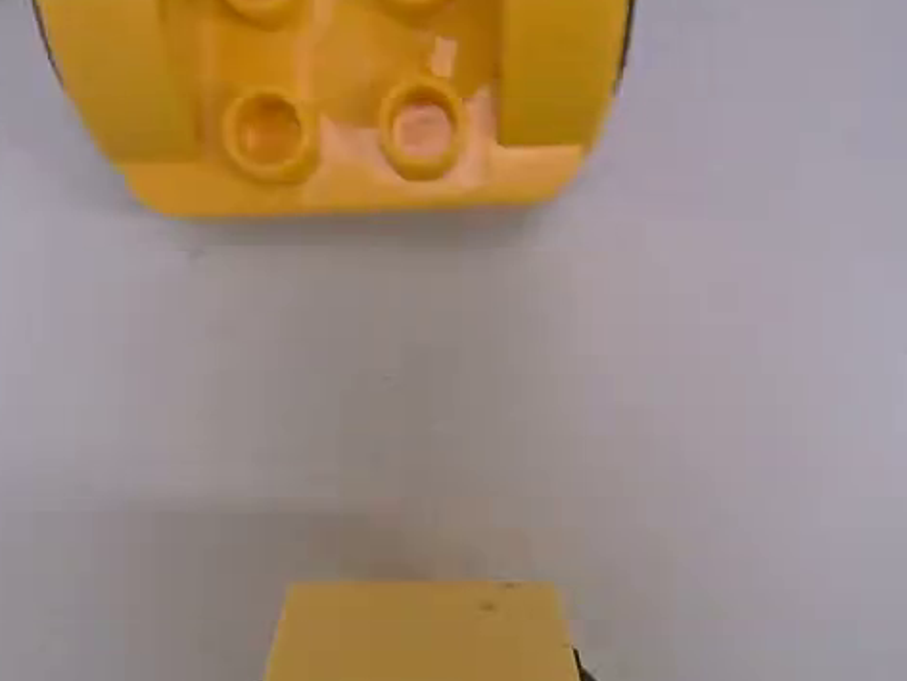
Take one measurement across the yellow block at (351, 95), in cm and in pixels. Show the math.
True size ≈ 5.5 cm
Endpoints: (71, 95), (608, 95)
Size in pixels = 608 - 71 = 537 px
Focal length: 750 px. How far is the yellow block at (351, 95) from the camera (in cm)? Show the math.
Distance = focal length × true size / size in pixels = 750 × 5.5 / 537 = 7.7 cm
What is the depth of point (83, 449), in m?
0.11
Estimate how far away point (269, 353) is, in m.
0.10
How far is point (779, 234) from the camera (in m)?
0.10
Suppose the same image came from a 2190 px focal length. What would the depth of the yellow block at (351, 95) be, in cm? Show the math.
Distance = focal length × true size / size in pixels = 2190 × 5.5 / 537 = 22.4 cm
